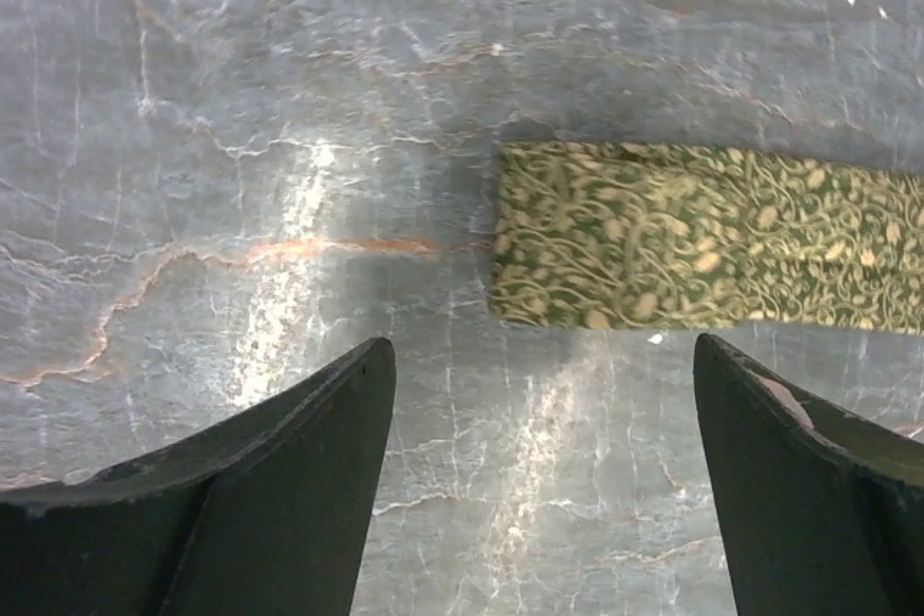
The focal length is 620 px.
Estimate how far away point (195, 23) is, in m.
0.171
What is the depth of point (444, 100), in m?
0.187
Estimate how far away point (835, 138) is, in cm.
21.4
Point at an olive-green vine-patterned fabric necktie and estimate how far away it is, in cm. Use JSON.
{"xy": [659, 235], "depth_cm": 16.0}
